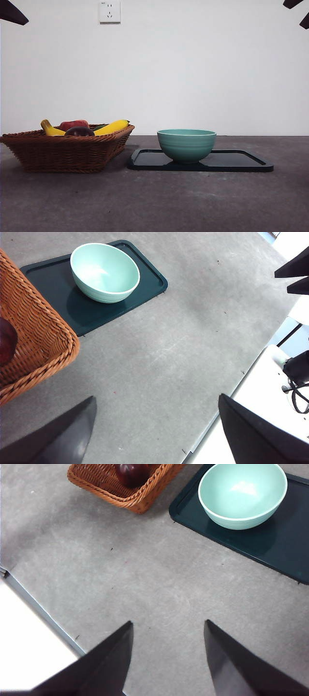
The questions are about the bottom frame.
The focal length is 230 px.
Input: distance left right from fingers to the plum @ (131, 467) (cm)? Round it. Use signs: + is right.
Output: -6
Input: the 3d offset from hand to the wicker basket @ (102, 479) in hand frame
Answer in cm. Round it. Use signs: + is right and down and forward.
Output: (-13, -8, 42)
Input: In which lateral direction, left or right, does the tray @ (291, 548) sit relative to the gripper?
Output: right
